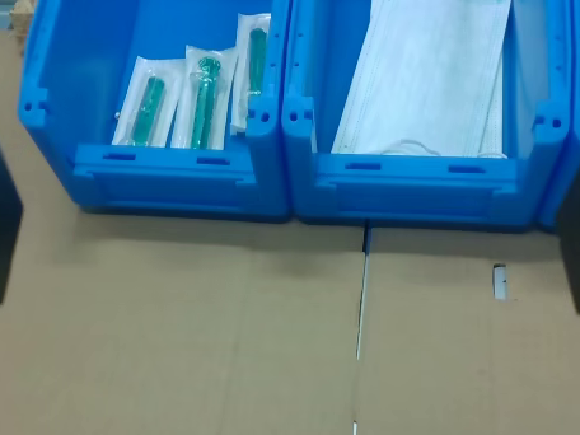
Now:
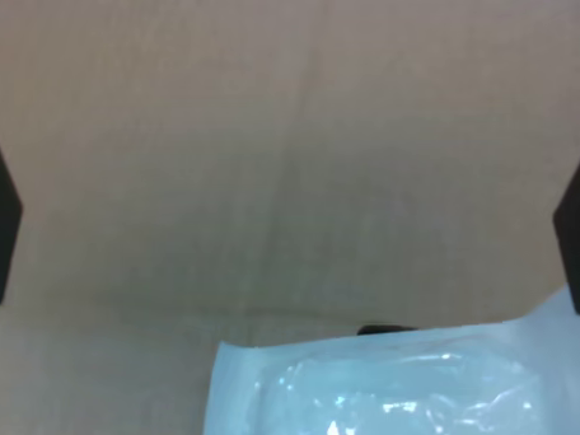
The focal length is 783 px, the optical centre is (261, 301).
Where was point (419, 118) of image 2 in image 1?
out of view
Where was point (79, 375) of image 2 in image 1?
out of view
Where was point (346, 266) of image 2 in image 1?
out of view
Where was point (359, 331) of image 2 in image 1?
out of view
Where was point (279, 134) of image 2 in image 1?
out of view
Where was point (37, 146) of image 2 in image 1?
out of view
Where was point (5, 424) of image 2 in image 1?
out of view
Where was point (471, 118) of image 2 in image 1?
out of view
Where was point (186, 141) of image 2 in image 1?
out of view
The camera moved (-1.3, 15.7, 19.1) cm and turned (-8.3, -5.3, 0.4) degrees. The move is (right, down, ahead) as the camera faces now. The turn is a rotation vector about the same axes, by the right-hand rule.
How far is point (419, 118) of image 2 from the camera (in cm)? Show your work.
Match in image 1: out of view, so can't triangulate
Depth by eye ≈ 19.5 cm
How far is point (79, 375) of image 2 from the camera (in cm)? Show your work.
Match in image 1: out of view, so can't triangulate
Depth by eye ≈ 17.5 cm
